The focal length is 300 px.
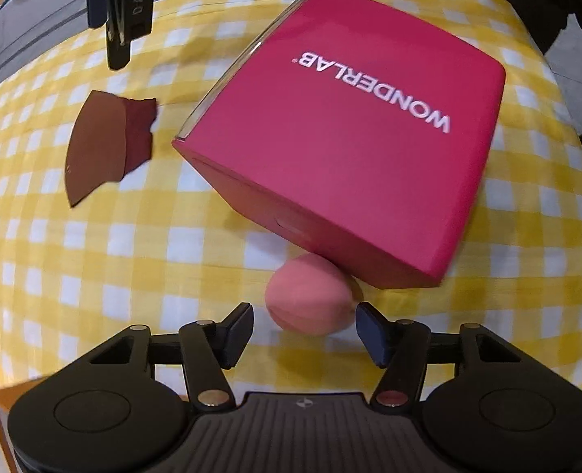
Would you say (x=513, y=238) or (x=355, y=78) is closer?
(x=355, y=78)

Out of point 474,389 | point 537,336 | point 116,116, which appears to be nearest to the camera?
point 474,389

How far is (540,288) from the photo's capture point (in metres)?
0.179

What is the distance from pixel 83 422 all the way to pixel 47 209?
28.2cm

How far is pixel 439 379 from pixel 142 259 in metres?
0.234

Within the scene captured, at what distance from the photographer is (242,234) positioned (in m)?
0.207

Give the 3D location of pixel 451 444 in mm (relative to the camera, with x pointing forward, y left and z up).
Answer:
(40, -29, -38)

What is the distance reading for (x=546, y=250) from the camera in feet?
0.599

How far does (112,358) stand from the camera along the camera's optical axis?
0.252ft

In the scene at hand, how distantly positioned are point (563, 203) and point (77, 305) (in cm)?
43.6

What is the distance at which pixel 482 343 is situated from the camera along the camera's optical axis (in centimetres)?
7.8

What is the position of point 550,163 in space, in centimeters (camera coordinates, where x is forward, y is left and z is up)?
(19.3, -23.2, 6.6)

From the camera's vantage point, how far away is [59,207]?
22.8 centimetres

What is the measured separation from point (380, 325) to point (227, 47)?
26.2 centimetres

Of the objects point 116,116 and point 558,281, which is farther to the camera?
point 116,116

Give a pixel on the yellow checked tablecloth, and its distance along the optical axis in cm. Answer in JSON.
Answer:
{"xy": [99, 251], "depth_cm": 21.6}

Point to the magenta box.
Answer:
(343, 149)

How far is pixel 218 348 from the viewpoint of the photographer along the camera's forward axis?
0.099 metres

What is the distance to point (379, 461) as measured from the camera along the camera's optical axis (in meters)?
0.040
